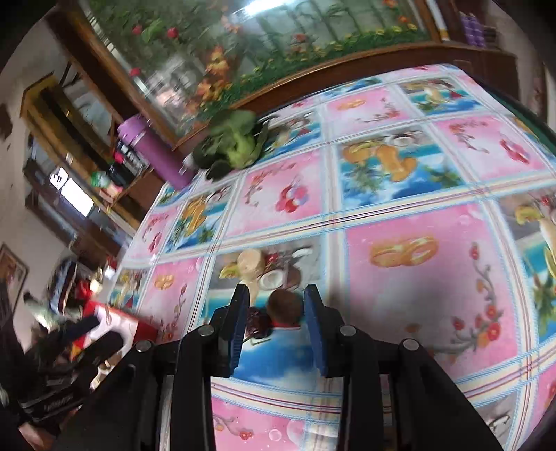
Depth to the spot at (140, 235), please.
about 0.412 m
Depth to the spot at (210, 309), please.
about 0.195 m
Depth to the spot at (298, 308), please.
about 0.140 m
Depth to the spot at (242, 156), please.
about 0.317 m
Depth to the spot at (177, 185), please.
about 0.460 m
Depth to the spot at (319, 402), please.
about 0.102 m
